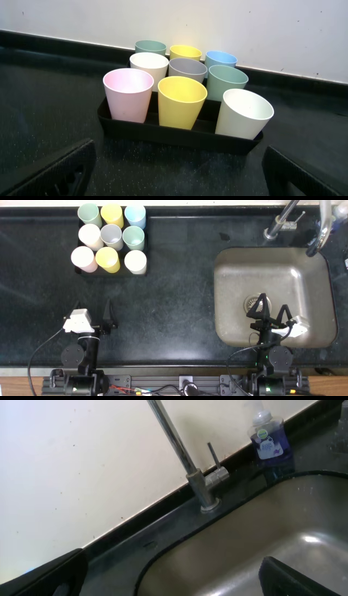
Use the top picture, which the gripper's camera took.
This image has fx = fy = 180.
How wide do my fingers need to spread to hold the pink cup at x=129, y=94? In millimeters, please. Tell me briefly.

The width across the pink cup at x=129, y=94 works out to 67 mm.

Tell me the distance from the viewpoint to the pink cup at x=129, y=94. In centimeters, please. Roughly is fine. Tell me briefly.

The range from the camera to the pink cup at x=129, y=94 is 24 cm.

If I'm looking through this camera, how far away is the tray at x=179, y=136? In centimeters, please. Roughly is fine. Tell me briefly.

The tray at x=179, y=136 sits 27 cm from the camera.

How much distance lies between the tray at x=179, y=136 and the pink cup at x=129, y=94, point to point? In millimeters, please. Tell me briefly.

Between the tray at x=179, y=136 and the pink cup at x=129, y=94, the distance is 100 mm.

